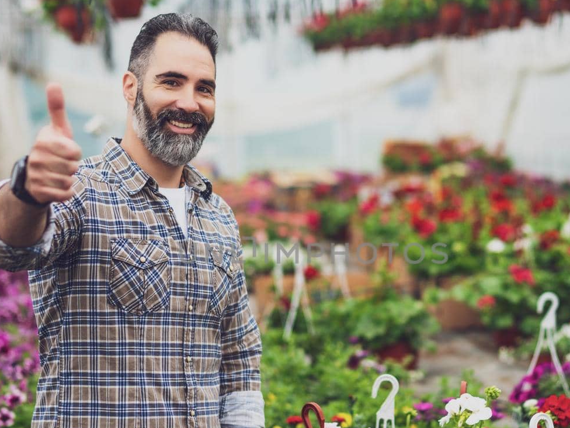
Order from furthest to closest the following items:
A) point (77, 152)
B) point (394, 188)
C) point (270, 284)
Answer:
point (394, 188), point (270, 284), point (77, 152)

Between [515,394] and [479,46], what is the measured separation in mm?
11556

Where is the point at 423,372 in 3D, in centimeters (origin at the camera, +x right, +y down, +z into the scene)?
(70, 80, 455)

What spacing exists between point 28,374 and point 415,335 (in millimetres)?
2002

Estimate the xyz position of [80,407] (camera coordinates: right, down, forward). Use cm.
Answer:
(-36, 34, 159)

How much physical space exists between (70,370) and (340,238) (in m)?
8.09

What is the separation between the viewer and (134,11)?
562 centimetres

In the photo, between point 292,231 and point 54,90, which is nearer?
point 54,90

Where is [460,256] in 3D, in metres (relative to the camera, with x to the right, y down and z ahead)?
(1.15, 0.28, 5.95)

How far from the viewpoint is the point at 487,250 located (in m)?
5.91

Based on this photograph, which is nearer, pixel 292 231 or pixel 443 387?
pixel 443 387

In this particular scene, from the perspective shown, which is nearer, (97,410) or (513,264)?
(97,410)

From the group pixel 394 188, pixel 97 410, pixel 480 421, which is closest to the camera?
pixel 97 410

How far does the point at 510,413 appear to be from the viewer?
10.0 feet

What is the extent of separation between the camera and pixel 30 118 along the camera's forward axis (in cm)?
1956

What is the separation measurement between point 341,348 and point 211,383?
2.70m

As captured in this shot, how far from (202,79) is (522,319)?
12.5ft

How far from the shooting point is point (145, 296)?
63.8 inches

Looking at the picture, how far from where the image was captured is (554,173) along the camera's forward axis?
511 inches

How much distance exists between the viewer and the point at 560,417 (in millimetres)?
2119

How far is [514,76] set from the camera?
14086 mm

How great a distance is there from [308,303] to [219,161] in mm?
12916

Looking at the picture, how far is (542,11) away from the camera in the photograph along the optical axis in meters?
7.50
